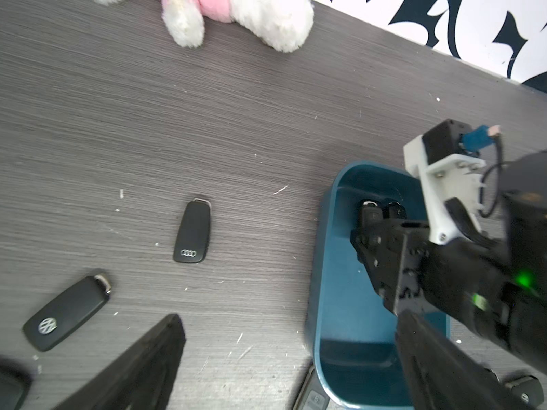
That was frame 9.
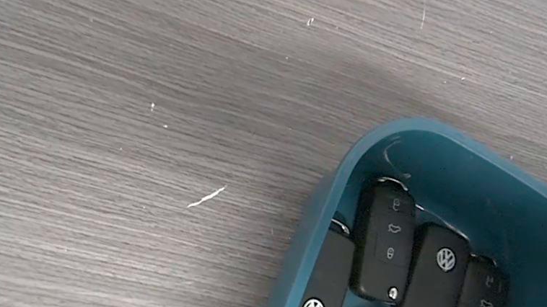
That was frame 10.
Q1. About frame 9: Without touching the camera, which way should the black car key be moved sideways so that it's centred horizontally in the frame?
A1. Right.

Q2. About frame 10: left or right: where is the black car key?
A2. Right.

